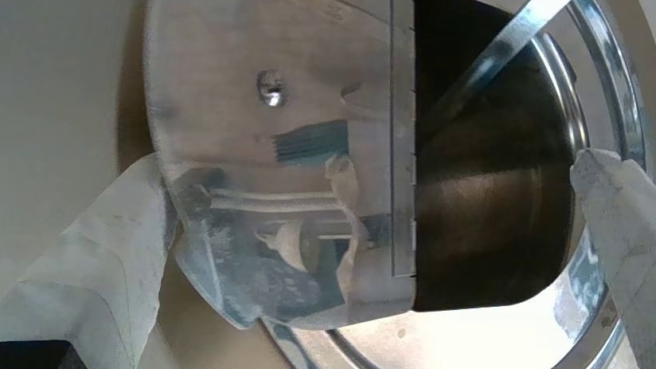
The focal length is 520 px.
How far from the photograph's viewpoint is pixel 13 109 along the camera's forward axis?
145 mm

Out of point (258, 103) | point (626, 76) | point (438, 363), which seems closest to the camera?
point (258, 103)

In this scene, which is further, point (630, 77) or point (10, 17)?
point (630, 77)

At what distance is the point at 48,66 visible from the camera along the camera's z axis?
15.1 cm

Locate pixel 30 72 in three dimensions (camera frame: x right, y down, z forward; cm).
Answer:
(-8.5, -3.2, 14.8)

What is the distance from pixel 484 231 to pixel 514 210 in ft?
0.075

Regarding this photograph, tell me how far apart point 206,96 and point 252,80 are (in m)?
0.017

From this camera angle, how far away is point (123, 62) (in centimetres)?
16.0

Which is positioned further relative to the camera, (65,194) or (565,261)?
(565,261)

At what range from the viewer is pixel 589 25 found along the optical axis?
0.269 metres

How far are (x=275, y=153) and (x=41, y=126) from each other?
0.229 ft

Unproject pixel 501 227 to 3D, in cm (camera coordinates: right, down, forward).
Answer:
(8.0, 2.0, 23.7)

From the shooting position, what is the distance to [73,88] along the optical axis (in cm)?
15.3

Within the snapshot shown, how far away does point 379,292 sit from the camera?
0.590ft

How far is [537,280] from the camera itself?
0.240 meters

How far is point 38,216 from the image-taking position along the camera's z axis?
14.5 centimetres

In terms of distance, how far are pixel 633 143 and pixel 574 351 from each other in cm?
12.0

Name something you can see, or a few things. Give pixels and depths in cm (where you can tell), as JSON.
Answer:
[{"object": "thin grey hooked rod", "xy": [539, 6]}, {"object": "countertop well", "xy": [492, 221], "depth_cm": 23.4}]
